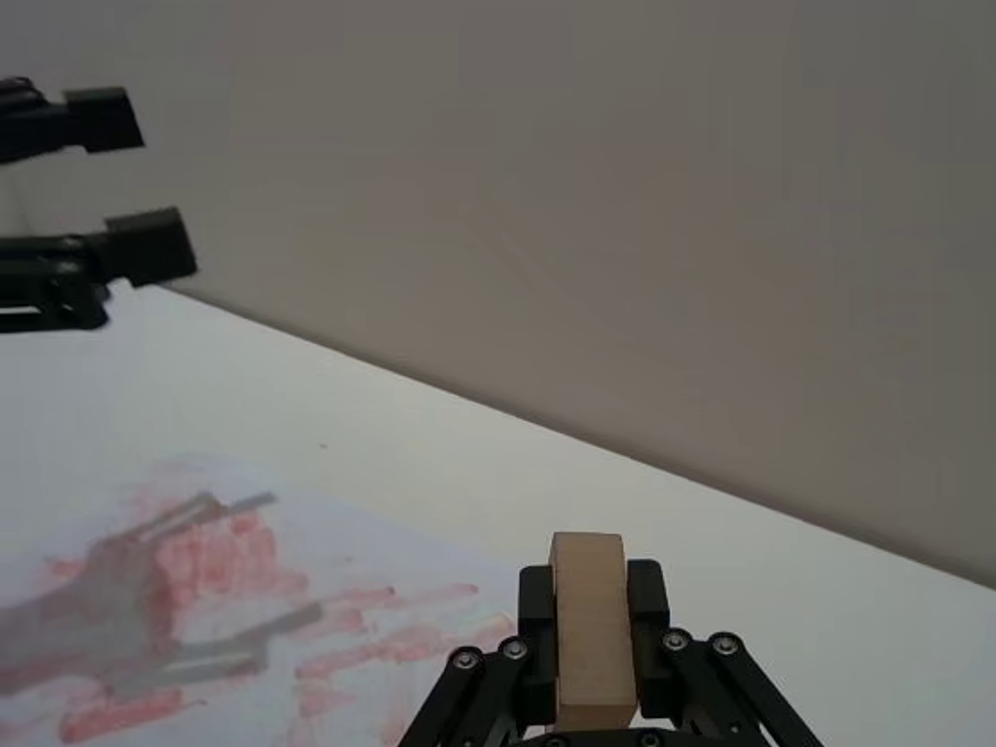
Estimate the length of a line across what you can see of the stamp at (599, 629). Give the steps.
Real size ~ 1.6 cm
Edge pixels: (555, 632), (630, 628)
Apparent size = sqrt((630 - 555)**2 + (632 - 628)**2) = 75 px
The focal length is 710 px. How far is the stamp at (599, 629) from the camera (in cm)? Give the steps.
Depth = focal length * real size / apparent size = 710 * 1.6 / 75 = 15.1 cm
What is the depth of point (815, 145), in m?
0.292
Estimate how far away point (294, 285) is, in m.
0.491
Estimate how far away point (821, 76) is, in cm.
27.8
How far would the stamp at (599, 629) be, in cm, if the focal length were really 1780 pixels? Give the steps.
Depth = focal length * real size / apparent size = 1780 * 1.6 / 75 = 38.0 cm
